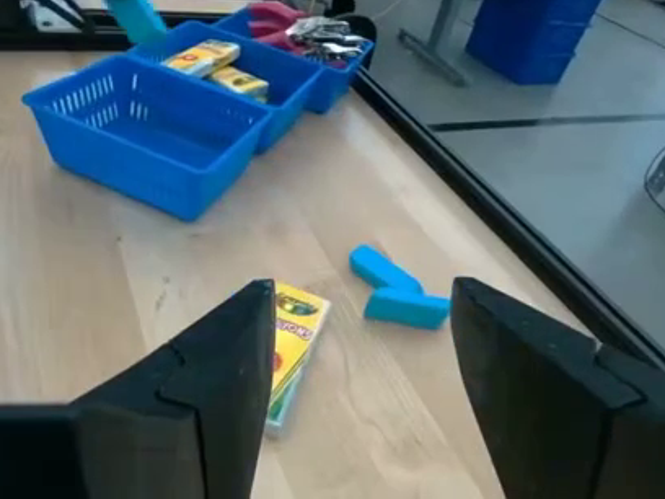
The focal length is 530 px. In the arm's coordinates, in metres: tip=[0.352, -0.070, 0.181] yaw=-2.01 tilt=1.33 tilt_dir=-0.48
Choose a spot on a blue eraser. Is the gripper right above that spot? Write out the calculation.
Blue eraser: pixel (372, 268)
Where the gripper would land: below the picture
Gap right in the picture ≈ 0.058 m
Gap up in the picture ≈ 0.203 m
Picture right, in the arm's axes = (cos(yaw), sin(yaw)) = (cos(-2.01), sin(-2.01)) = (-0.425, -0.905)
Picture up, in the arm's axes = (-sin(yaw), cos(yaw)) = (0.905, -0.425)
Move = gap right × picture right + gap up × picture up = 0.058 × (-0.425, -0.905) + 0.203 × (0.905, -0.425) = (0.159, -0.139) m
Target = tip + move = (0.352, -0.070) + (0.159, -0.139) = (0.511, -0.209) m
Distance to move = √(0.159² + (-0.139)²) = 0.211 m
Lined up (within 0.02 m)? 0.211 ≥ 0.02, so no
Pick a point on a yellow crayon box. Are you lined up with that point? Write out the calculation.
Yellow crayon box: pixel (214, 52)
Where the gripper would land: below the picture
Gap right in the picture ≈ -0.090 m
Gap up in the picture ≈ 0.417 m
Picture right, in the arm's axes = (cos(yaw), sin(yaw)) = (cos(-2.01), sin(-2.01)) = (-0.425, -0.905)
Picture up, in the arm's axes = (-sin(yaw), cos(yaw)) = (0.905, -0.425)
Move = gap right × picture right + gap up × picture up = -0.090 × (-0.425, -0.905) + 0.417 × (0.905, -0.425) = (0.416, -0.096) m
Target = tip + move = (0.352, -0.070) + (0.416, -0.096) = (0.768, -0.166) m
Distance to move = √(0.416² + (-0.096)²) = 0.427 m
Lined up (within 0.02 m)? 0.427 ≥ 0.02, so no
